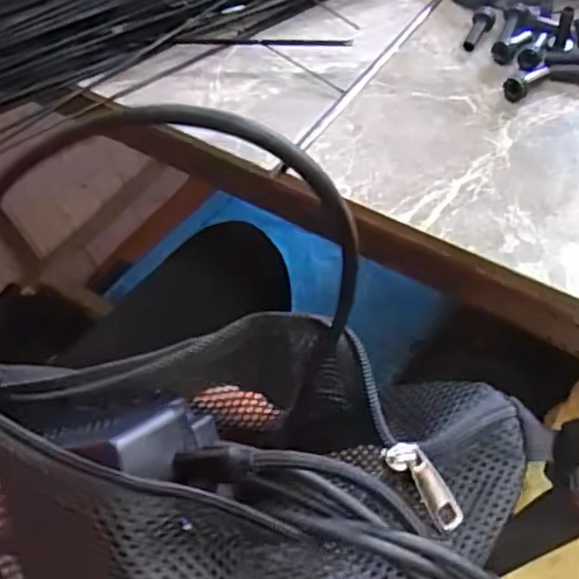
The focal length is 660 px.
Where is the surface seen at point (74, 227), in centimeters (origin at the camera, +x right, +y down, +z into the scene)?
(-40.1, -11.9, 128.8)

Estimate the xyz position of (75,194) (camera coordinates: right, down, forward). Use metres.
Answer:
(-0.386, -0.175, 1.242)

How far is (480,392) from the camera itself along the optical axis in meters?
0.289

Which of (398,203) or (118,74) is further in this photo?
(118,74)

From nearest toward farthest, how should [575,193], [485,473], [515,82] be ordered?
[485,473], [575,193], [515,82]

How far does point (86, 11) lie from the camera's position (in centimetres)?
55.3

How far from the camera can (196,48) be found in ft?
1.739

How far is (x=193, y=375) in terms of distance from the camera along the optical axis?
269 mm

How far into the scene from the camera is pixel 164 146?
52.3 centimetres

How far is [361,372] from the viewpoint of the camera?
0.269m

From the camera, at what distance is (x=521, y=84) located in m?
0.457

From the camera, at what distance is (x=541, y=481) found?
39.1 cm

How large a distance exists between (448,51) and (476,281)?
0.203 m

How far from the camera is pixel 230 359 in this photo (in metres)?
0.272

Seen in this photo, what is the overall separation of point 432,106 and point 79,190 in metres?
0.908

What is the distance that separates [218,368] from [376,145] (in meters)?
0.245

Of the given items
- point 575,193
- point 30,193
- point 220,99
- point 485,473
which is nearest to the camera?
point 485,473

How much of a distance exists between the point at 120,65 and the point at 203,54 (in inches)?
2.58

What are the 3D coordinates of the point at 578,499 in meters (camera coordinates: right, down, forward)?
(0.148, 0.107, 0.332)

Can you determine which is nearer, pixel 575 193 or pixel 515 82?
pixel 575 193

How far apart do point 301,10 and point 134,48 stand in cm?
14.0

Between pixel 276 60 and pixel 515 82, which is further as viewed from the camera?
pixel 276 60

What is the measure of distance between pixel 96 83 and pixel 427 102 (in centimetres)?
25.8
